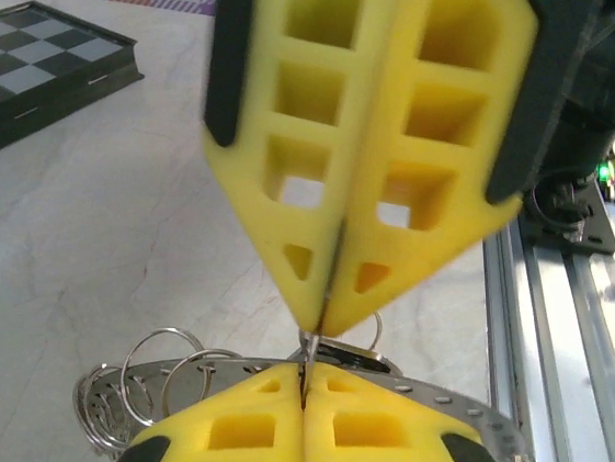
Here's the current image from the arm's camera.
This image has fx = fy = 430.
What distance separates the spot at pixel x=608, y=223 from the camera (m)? About 0.352 meters.
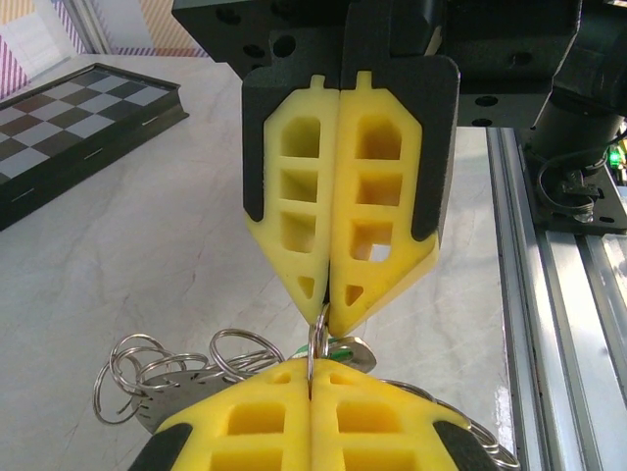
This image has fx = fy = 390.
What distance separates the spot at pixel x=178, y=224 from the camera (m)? About 0.359 meters.
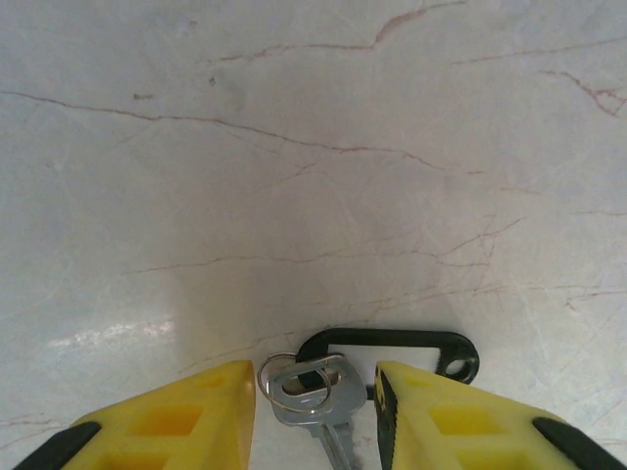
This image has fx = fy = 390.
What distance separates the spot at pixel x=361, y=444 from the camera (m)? About 0.110 meters.
